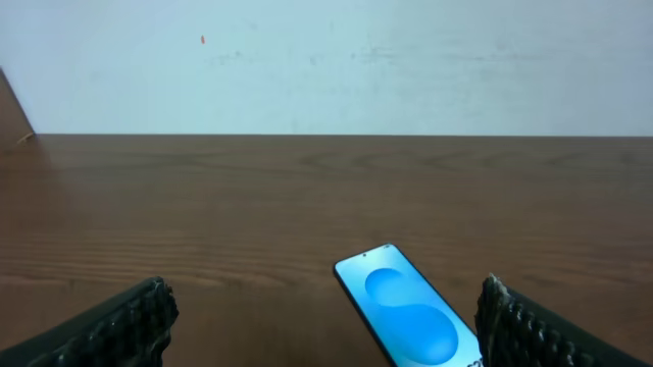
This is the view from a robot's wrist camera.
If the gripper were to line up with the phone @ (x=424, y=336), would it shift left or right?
right
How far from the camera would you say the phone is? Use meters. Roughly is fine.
0.27 meters
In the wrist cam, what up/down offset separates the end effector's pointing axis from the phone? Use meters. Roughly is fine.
0.16 meters down
